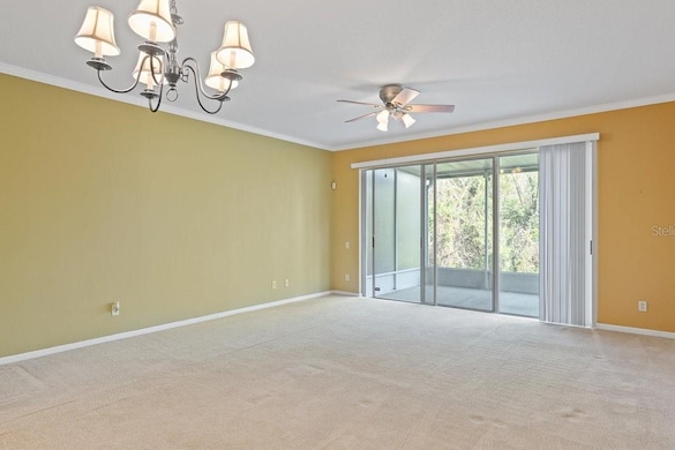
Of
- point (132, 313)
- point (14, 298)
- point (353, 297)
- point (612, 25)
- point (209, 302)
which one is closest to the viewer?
point (612, 25)

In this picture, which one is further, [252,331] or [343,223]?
[343,223]

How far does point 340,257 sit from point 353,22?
16.4ft

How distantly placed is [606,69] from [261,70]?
3225 millimetres

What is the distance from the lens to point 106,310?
447 cm

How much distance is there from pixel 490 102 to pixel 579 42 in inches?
61.2

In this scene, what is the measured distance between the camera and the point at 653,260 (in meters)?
4.58

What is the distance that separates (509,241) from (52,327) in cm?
562

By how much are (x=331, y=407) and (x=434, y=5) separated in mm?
2823

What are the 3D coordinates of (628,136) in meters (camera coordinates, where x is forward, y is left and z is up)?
(4.76, -3.42, 1.04)

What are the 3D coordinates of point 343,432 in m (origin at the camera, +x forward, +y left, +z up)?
(2.50, -0.04, -1.29)

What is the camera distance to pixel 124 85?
4.32 meters

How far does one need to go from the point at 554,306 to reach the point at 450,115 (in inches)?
110

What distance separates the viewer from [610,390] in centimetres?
308

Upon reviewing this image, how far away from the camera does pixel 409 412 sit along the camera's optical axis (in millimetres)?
2742

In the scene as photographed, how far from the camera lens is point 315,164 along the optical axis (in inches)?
286

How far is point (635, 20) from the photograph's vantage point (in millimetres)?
2868

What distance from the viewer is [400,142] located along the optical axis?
6.71 meters

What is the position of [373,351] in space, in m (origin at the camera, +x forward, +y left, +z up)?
(4.08, -0.36, -1.28)

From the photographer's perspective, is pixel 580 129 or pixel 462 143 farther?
pixel 462 143

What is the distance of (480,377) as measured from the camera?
11.0ft

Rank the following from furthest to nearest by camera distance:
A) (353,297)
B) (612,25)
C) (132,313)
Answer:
(353,297) > (132,313) > (612,25)

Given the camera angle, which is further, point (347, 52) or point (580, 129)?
point (580, 129)
